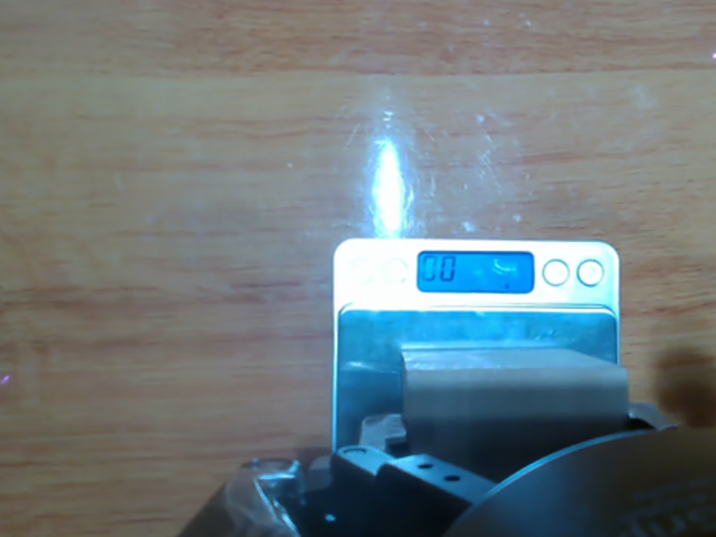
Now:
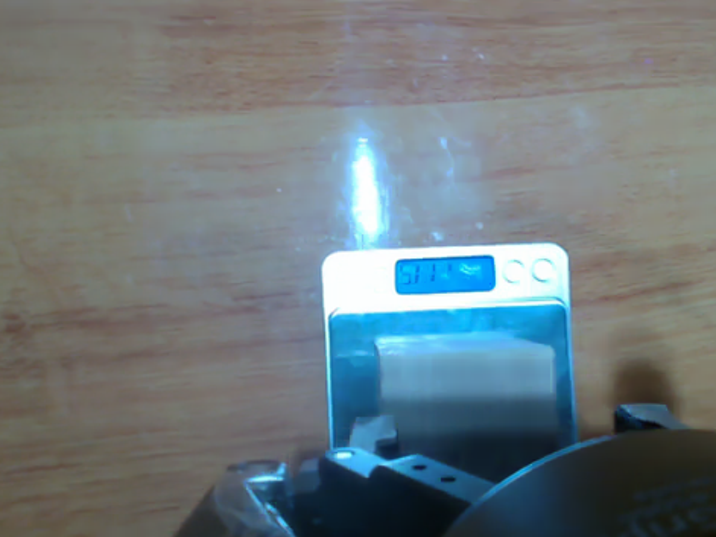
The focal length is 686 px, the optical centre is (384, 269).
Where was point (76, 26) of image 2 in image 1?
out of view
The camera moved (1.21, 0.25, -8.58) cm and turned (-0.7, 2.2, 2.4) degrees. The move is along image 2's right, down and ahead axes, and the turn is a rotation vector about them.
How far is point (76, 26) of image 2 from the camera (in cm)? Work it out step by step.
Match in image 1: out of view, so can't triangulate
Estimated depth ≈ 35.1 cm
